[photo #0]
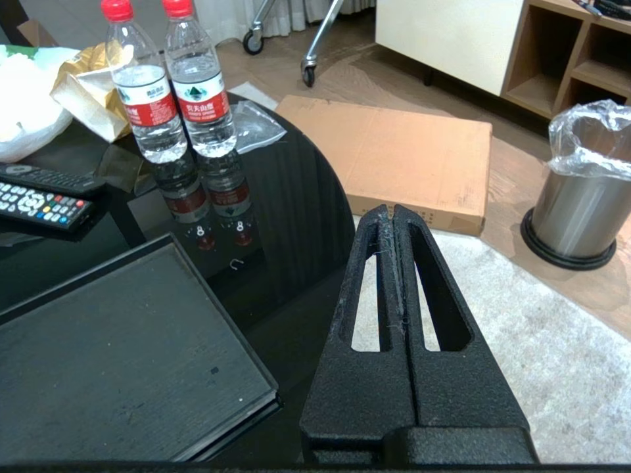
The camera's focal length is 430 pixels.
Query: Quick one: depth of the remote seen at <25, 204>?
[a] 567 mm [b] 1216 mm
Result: a
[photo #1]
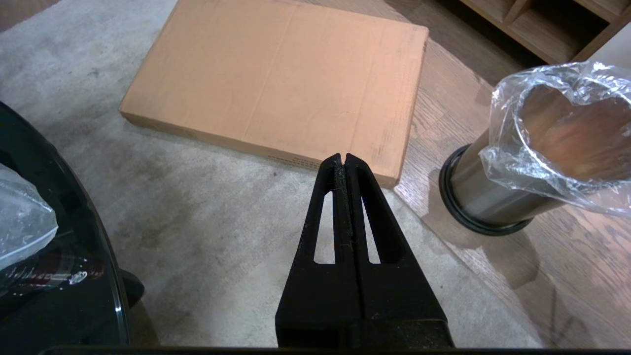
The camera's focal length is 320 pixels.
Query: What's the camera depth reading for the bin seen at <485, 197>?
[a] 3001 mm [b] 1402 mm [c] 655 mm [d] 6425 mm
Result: c
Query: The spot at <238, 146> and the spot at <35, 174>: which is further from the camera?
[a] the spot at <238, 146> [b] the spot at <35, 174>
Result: a
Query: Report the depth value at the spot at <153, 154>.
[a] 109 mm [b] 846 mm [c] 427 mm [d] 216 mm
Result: b
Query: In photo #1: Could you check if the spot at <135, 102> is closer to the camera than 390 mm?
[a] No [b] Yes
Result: a
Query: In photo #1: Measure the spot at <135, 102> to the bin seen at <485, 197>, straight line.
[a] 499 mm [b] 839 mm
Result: b
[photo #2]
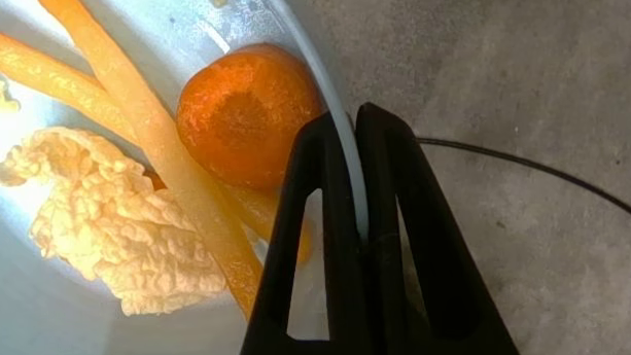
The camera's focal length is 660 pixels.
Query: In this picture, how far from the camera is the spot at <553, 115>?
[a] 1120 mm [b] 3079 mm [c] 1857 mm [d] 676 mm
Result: d
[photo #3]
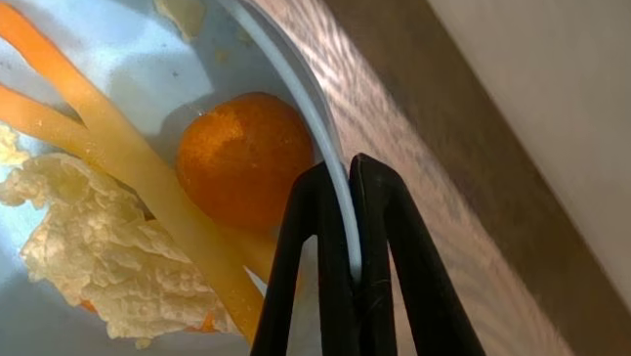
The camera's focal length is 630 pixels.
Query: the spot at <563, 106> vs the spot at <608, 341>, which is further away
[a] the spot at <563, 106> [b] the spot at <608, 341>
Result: b
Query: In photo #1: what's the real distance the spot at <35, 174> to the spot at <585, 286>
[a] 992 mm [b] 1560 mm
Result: a
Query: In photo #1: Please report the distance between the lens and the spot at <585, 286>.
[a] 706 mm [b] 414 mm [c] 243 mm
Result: a
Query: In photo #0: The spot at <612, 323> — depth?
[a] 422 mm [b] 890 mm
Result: b
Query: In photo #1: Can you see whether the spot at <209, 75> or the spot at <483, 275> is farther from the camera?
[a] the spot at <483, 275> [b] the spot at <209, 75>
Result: b
